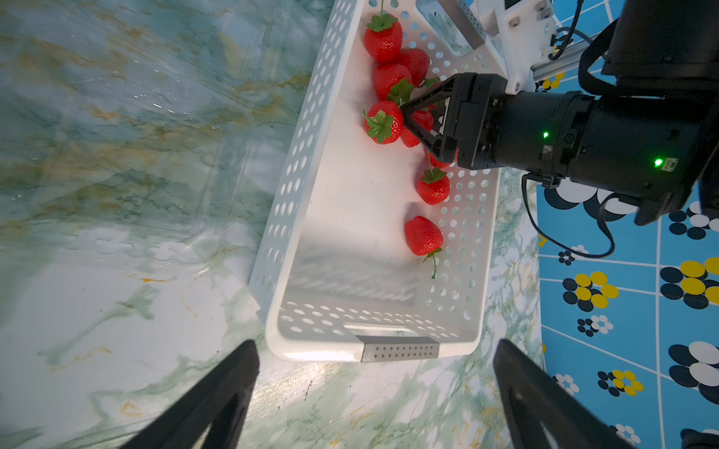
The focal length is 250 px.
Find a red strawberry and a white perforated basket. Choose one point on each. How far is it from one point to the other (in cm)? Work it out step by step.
Red strawberry: at (383, 120), depth ≈ 23.9 cm
White perforated basket: at (353, 301), depth ≈ 25.2 cm
Gap in the image plane ≈ 16.8 cm
Depth gap = 25.2 - 23.9 = 1.3 cm
Distance = sqrt(gap in the image plane^2 + depth gap^2) = sqrt(16.8^2 + 1.3^2) = 16.9 cm
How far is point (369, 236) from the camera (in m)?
0.265
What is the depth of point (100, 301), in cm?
14.4
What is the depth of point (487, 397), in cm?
41.7
